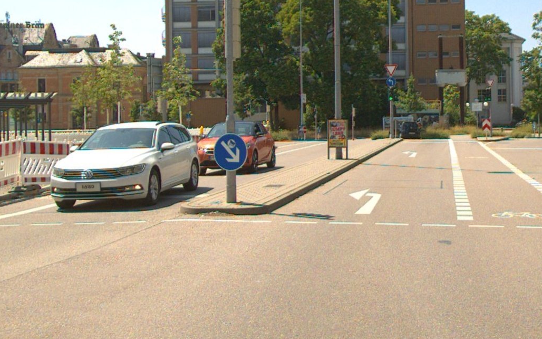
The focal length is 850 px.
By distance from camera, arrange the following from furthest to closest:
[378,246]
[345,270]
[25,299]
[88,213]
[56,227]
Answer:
[88,213]
[56,227]
[378,246]
[345,270]
[25,299]

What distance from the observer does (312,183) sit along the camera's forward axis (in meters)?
18.3

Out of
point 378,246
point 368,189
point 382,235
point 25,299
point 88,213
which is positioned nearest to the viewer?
point 25,299

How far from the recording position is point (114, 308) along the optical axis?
283 inches

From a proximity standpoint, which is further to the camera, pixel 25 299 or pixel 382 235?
pixel 382 235

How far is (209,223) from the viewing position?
494 inches

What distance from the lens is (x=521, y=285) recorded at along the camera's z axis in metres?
7.85

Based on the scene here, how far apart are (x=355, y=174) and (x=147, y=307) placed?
15923 mm

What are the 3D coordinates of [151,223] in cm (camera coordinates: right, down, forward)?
(-177, 76, 1303)

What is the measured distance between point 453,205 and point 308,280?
6.96 m

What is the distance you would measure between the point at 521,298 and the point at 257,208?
6.95 m

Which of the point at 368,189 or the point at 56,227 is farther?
the point at 368,189

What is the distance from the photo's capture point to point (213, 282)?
8294 millimetres

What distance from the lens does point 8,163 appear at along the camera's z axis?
61.3 feet

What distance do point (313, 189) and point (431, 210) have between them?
439 cm

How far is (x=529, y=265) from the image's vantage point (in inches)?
348

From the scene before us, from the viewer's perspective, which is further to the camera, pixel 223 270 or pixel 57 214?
pixel 57 214

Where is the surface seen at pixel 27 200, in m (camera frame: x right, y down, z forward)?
(-5.05, 0.59, 18.44)

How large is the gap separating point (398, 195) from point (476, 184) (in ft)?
10.7

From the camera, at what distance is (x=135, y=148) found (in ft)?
54.0

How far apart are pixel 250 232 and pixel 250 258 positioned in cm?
209

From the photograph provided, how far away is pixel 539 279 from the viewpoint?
26.4 feet

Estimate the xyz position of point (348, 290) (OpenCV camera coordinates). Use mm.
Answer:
(714, 1046, 7816)
